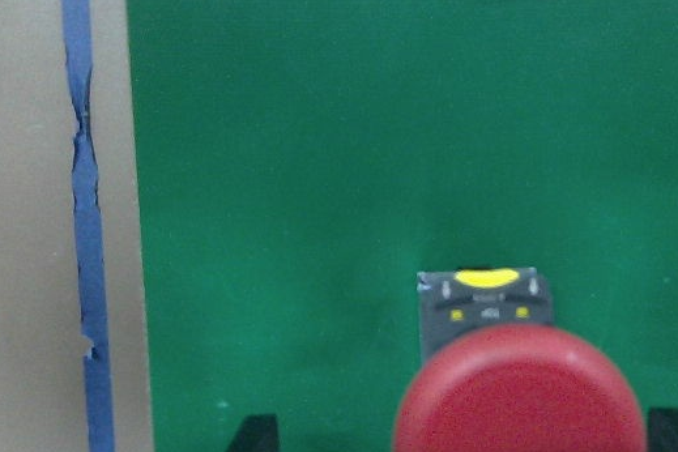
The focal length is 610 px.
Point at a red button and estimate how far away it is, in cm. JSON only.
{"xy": [520, 425], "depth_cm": 12.6}
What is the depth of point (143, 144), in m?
0.153
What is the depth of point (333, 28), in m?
0.154
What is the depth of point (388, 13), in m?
0.155
